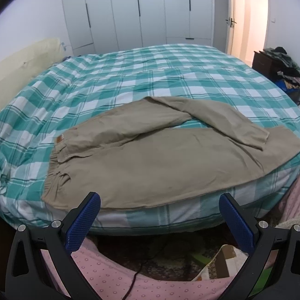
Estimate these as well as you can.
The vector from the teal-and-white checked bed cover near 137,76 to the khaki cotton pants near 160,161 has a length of 0.635 m.
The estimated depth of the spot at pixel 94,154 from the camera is 0.416 m.
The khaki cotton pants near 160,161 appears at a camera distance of 0.377 m.
